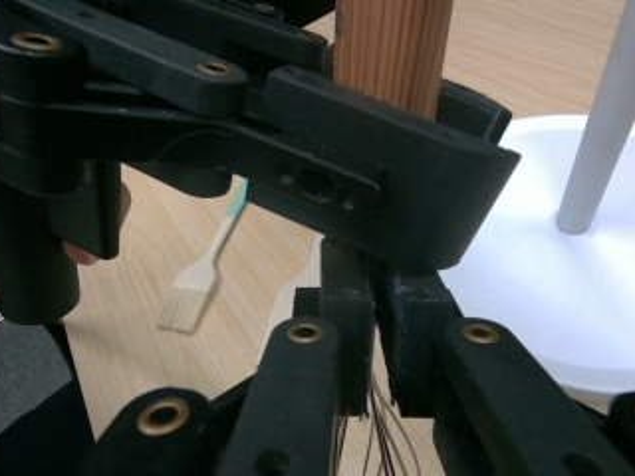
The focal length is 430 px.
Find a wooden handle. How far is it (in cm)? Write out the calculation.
Location: (391, 32)
Edge pixels: (336, 55), (443, 59)
Apparent span = sqrt((443 - 336)**2 + (59 - 55)**2) = 107 px
Real span ~ 1.9 cm
Distance = focal length * real span / apparent span = 430 * 1.9 / 107 = 7.6 cm
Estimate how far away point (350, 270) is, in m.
0.09
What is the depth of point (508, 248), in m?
0.26
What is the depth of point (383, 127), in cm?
7.6
